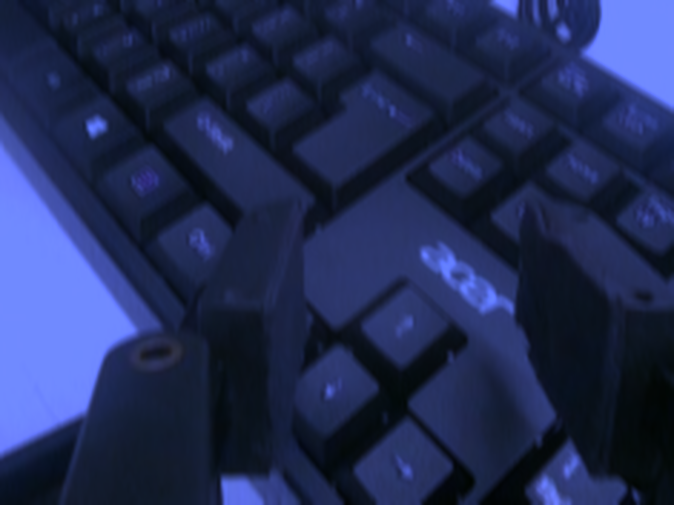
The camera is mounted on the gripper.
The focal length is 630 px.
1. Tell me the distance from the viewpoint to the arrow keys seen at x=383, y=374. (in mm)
122 millimeters
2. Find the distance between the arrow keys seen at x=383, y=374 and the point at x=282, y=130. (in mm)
66 millimeters
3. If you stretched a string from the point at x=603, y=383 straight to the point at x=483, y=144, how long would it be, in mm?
88 millimeters
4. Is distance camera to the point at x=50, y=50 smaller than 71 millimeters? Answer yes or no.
no
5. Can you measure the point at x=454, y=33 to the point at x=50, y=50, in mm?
113 millimeters
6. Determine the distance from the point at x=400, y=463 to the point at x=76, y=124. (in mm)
114 millimeters
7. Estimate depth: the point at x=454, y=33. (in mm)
167 millimeters
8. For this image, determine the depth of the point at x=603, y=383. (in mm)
72 millimeters
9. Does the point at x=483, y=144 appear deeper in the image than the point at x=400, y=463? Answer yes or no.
yes
